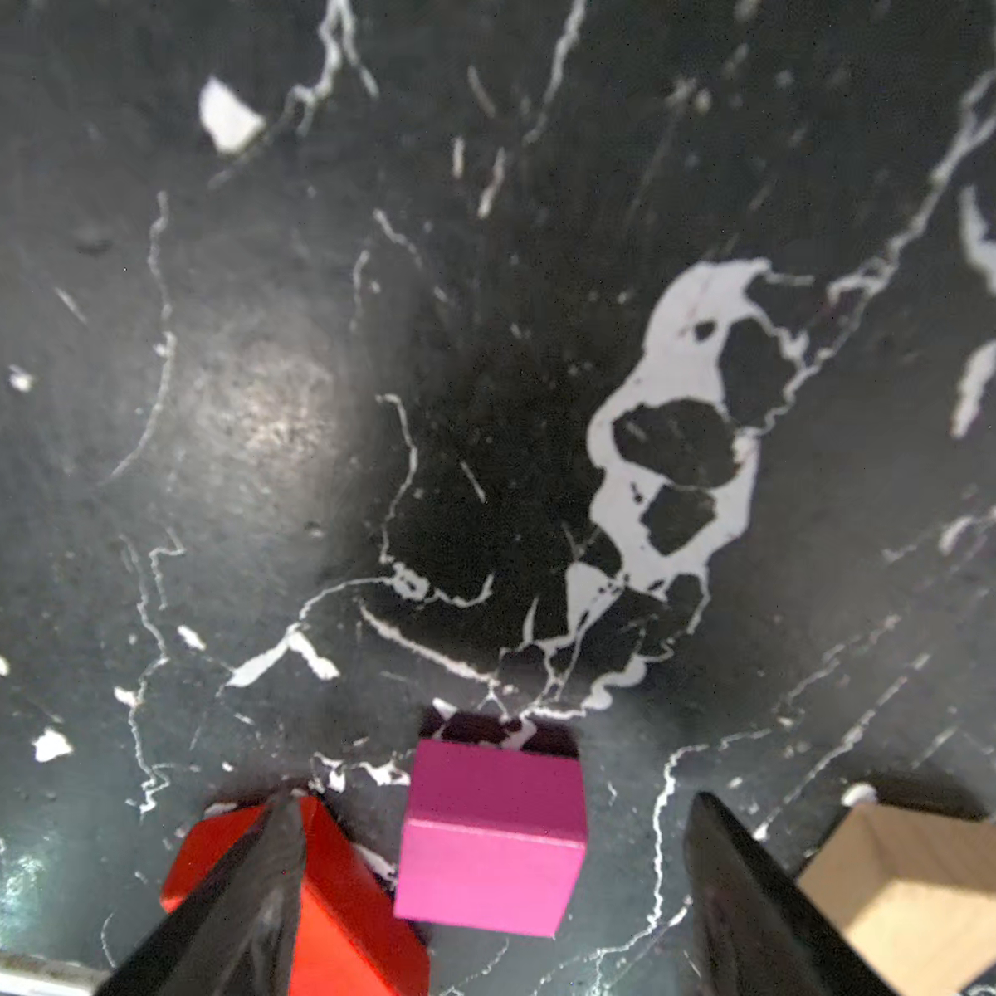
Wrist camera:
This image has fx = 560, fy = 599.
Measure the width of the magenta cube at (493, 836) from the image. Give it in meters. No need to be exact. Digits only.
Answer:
0.03
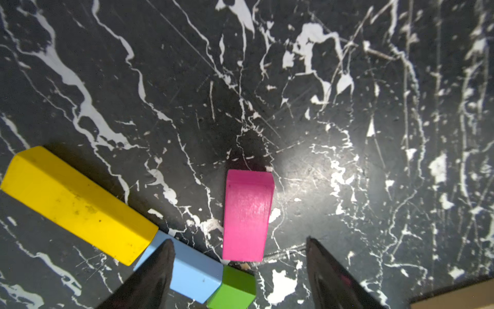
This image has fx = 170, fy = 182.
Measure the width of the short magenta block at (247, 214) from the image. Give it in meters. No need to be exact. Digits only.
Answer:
0.03
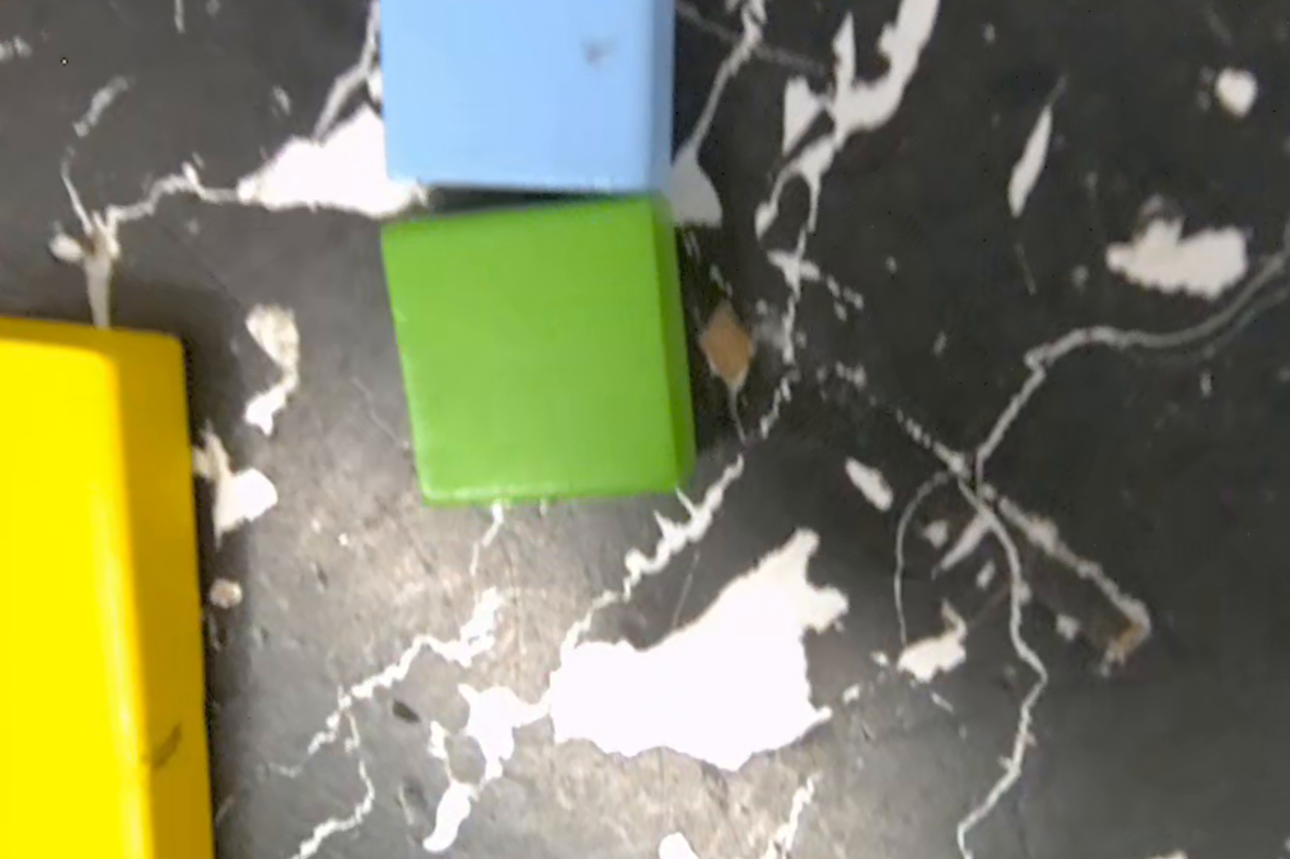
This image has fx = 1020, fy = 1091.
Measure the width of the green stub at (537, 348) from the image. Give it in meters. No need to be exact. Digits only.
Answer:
0.03
